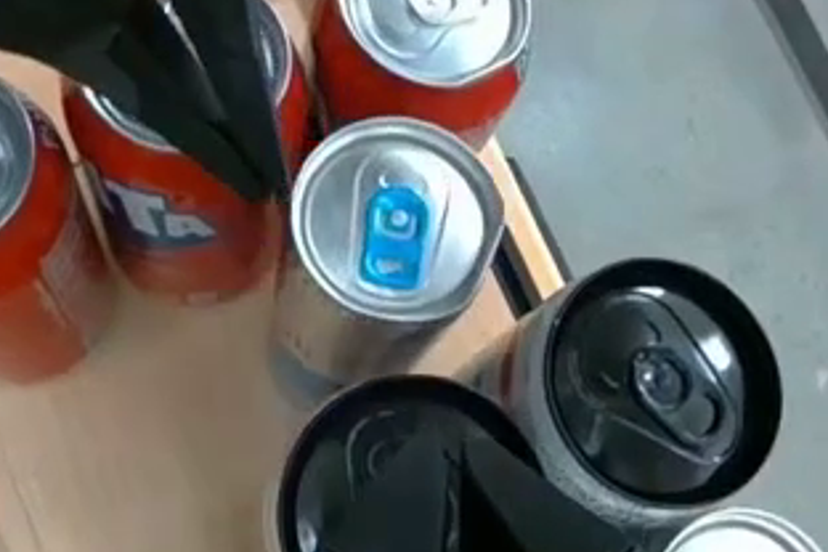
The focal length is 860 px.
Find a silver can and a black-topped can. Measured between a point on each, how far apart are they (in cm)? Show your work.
Silver can: pixel (396, 210), depth: about 19.7 cm
Black-topped can: pixel (632, 378), depth: about 18.0 cm
Offset in the image plane: about 6.2 cm
Depth offset = 19.7 - 18.0 = 1.7 cm
Total distance = sqrt(offset in the image plane^2 + depth offset^2) = sqrt(6.2^2 + 1.7^2) = 6.4 cm
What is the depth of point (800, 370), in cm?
135.6
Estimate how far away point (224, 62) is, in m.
0.169
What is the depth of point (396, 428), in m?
0.170
